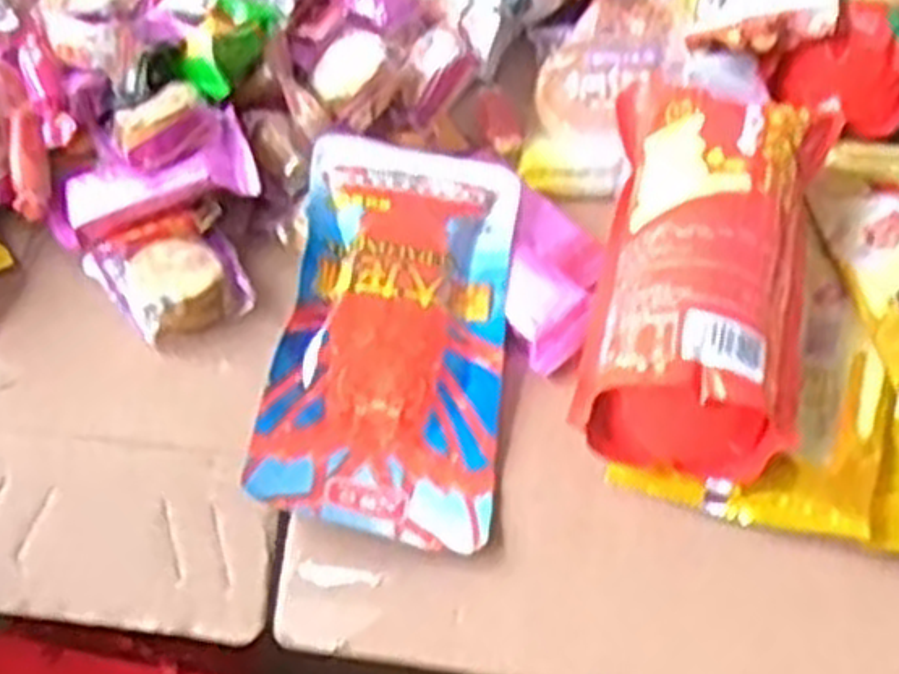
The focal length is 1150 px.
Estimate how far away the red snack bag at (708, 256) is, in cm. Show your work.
Opposite edges: (732, 97), (674, 472)
Actual size ≈ 16.7 cm
Size in pixels = sqrt((732 - 674)^2 + (472 - 97)^2) = 379 px
Depth = focal length * actual size / size in pixels = 1150 * 16.7 / 379 = 50.7 cm
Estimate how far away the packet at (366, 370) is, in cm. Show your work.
Opposite edges: (437, 153), (360, 529)
Actual size ≈ 16.8 cm
Size in pixels = sqrt((437 - 360)^2 + (529 - 153)^2) = 384 px
Depth = focal length * actual size / size in pixels = 1150 * 16.8 / 384 = 50.3 cm
